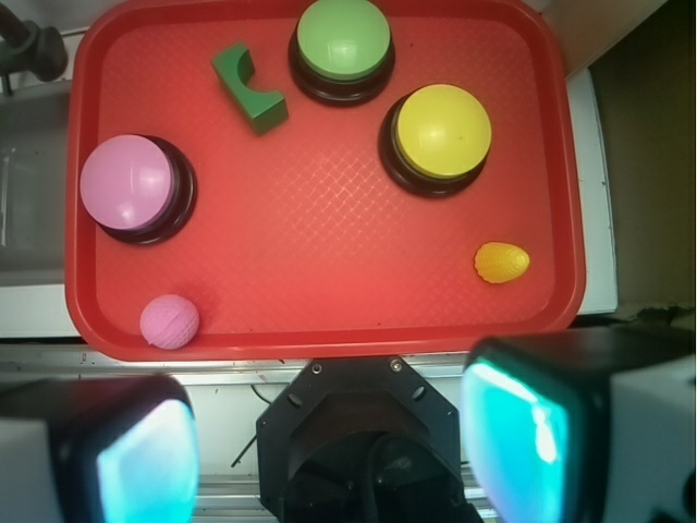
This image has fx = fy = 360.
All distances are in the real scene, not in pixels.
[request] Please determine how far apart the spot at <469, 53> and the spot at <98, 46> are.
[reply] Roughly 0.352 meters.
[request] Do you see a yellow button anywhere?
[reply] Yes.
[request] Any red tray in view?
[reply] Yes.
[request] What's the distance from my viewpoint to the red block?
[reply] There isn't a red block in this view.
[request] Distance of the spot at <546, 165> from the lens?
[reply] Roughly 0.328 meters.
